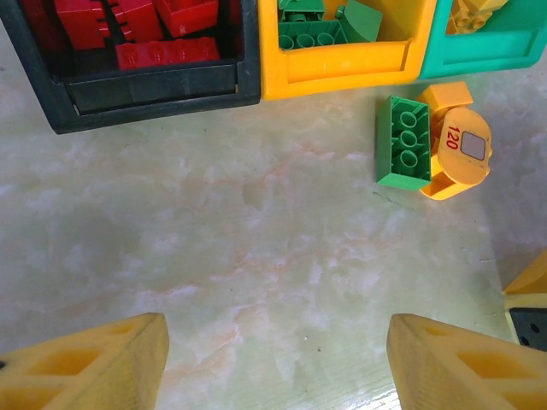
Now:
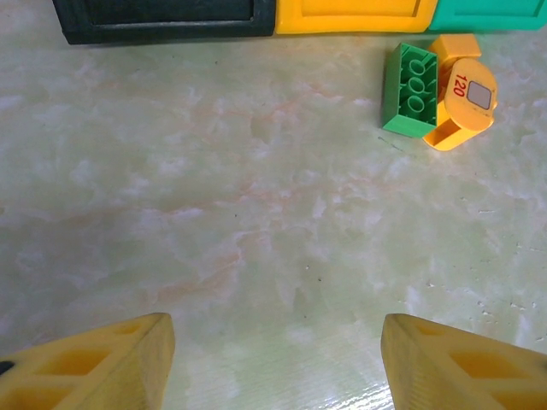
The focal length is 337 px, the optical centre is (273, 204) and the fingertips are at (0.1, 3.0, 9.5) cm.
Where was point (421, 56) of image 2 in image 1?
[412, 107]
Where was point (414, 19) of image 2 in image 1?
[402, 72]
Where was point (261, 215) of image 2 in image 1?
[257, 287]
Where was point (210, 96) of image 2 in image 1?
[201, 166]
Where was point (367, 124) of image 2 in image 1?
[361, 179]
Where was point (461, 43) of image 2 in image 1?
[452, 92]
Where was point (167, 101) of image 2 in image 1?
[158, 175]
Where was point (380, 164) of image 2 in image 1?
[376, 221]
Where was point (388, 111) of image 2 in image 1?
[381, 164]
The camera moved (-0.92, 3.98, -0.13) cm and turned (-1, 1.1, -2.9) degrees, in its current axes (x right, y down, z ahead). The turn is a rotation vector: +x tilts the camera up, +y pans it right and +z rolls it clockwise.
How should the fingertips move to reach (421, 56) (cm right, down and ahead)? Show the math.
Match in image 1: (412, 107)
Lens distortion: small
Corrected for the turn = (412, 107) rotated by (1, -1.1, 2.9) degrees = (410, 108)
Shift in y = 108 - 56 = 52 px
Pixels from centre = 108 - 204 = -96 px
Depth = (focal length * move down - pixels from centre * move ahead) / shift = (337 * 3.98 - (-96) * (-0.13)) / 52 = (1341.26 - 12.48) / 52 = 1328.78 / 52 = 25.6 cm
Right of the camera: about 11.4 cm
Down from the camera: about -11.4 cm
Offset = (right, down, depth) - fingertips = (11.4, -11.4, 25.6) - (0.1, 3.0, 9.5) = (11.3, -14.4, 16.1) cm
Would the fingertips close on that exact spot? no
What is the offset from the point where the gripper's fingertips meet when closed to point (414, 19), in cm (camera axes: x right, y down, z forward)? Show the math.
Match in image 1: (402, 72)
Lens distortion: small
Corrected for the turn = (402, 72) rotated by (1, -1.1, 2.9) degrees = (402, 73)
Shift in y = 73 - 19 = 54 px
Pixels from centre = 73 - 204 = -131 px
Depth = (focal length * move down - pixels from centre * move ahead) / shift = (337 * 3.98 - (-131) * (-0.13)) / 54 = (1341.26 - 17.03) / 54 = 1324.23 / 54 = 24.5 cm
Right of the camera: about 10.3 cm
Down from the camera: about -13.7 cm
Offset = (right, down, depth) - fingertips = (10.3, -13.7, 24.5) - (0.1, 3.0, 9.5) = (10.2, -16.7, 15.0) cm
Would the fingertips close on that exact spot? no
